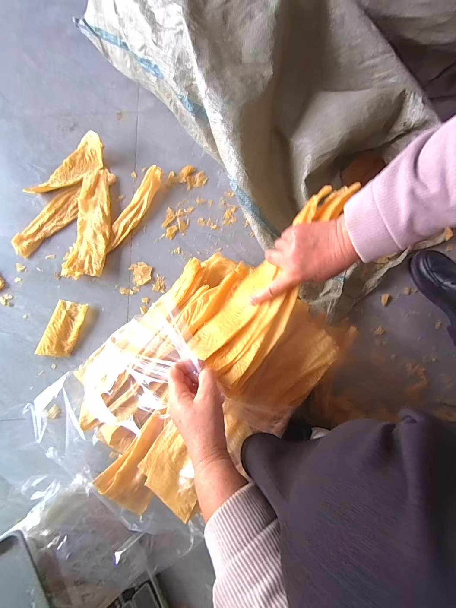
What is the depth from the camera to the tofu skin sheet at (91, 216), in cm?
66.1
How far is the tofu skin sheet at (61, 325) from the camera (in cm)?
59.6
